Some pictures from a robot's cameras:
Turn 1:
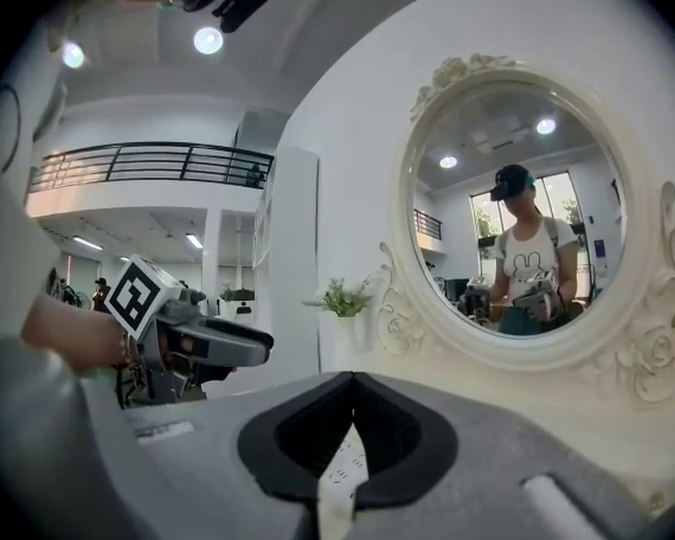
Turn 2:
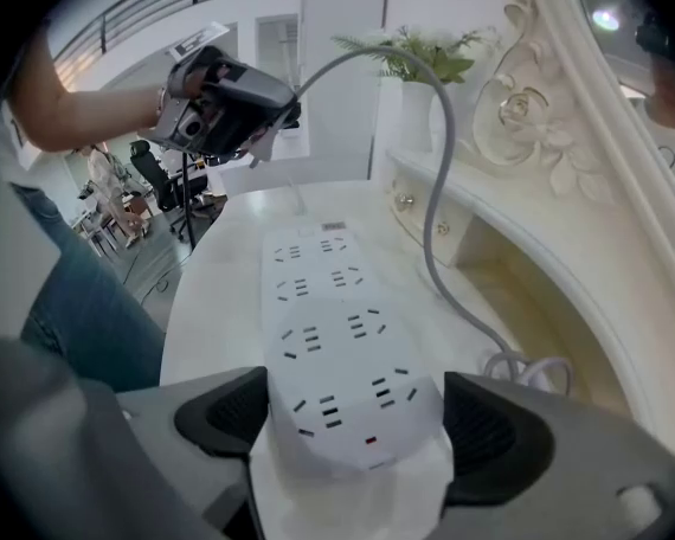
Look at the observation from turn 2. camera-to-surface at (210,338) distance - 14 centimetres
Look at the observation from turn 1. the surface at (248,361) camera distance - 17 centimetres
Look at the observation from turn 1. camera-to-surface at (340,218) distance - 77 centimetres
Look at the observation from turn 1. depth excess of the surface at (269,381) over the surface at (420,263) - 38 centimetres
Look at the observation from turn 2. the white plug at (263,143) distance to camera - 19 centimetres
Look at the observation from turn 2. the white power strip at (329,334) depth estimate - 10 centimetres
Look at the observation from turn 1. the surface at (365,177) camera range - 62 centimetres
